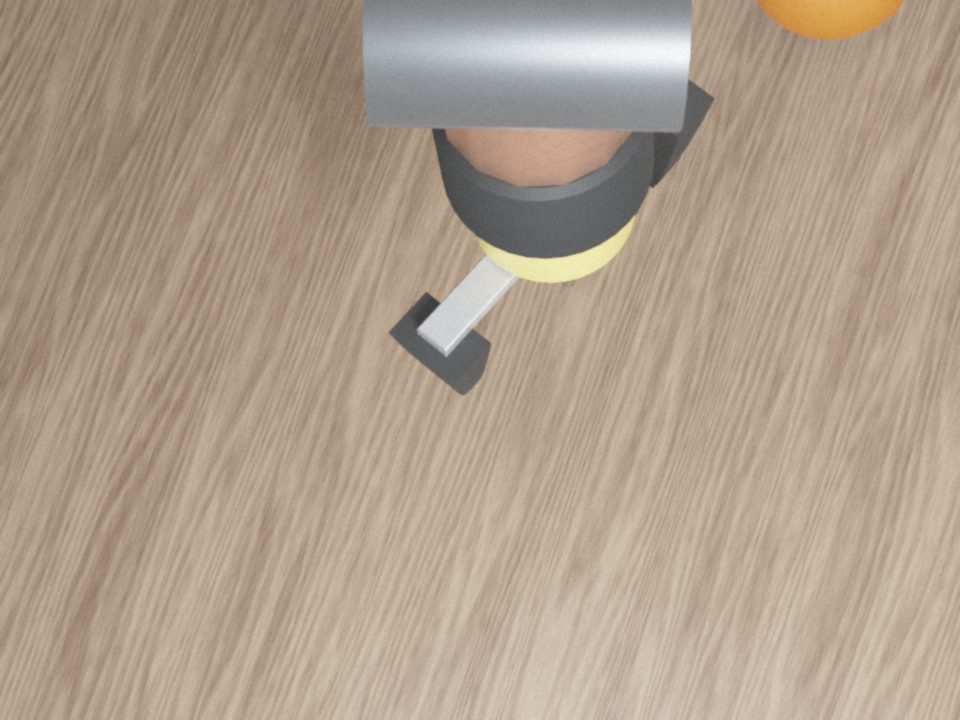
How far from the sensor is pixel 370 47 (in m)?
0.74

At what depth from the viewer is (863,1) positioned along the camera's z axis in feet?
3.58

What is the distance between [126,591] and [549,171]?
36.8 cm

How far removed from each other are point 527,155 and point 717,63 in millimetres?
357

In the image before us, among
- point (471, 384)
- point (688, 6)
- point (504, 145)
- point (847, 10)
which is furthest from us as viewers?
point (847, 10)

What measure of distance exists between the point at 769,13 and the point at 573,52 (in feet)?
1.29

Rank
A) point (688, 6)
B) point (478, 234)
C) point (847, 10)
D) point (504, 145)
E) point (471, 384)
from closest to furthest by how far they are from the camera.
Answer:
point (688, 6) → point (504, 145) → point (478, 234) → point (471, 384) → point (847, 10)

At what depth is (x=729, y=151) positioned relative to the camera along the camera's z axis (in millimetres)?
1138

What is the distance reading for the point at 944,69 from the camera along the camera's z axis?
3.754 feet

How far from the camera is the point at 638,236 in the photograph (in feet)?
3.71

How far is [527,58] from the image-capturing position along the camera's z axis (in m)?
0.74

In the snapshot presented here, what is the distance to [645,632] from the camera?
43.39 inches

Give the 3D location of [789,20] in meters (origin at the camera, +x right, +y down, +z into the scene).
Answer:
(0.128, -0.141, 1.107)

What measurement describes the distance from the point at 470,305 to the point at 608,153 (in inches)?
4.18

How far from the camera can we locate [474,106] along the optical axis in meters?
0.75

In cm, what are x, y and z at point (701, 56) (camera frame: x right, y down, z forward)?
(9.5, -13.0, 114.6)

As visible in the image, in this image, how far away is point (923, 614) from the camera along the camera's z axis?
43.41 inches

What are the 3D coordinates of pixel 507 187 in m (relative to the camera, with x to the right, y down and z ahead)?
(0.009, -0.053, 0.828)

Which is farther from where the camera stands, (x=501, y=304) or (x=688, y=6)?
(x=501, y=304)

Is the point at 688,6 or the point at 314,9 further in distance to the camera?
the point at 314,9

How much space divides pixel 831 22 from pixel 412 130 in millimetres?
183

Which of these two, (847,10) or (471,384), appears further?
(847,10)
